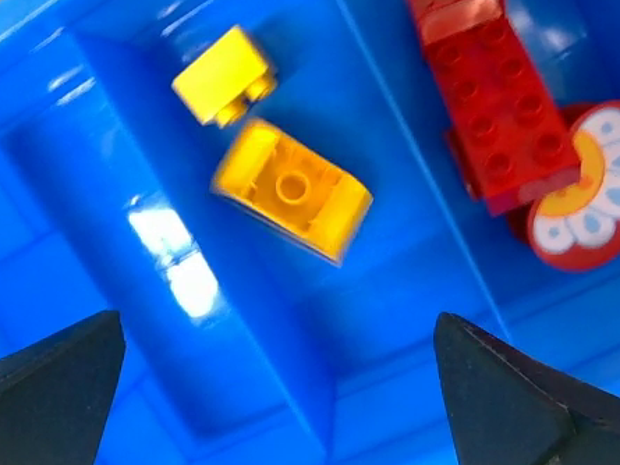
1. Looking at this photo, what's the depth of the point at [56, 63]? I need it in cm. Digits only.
19.9
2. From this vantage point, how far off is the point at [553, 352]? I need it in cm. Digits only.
19.7
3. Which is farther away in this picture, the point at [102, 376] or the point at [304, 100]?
point at [304, 100]
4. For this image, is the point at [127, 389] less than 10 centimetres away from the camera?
No
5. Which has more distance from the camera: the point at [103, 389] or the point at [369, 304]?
point at [369, 304]
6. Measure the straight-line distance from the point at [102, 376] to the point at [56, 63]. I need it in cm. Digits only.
12.5
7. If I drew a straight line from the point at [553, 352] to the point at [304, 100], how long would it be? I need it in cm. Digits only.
13.9
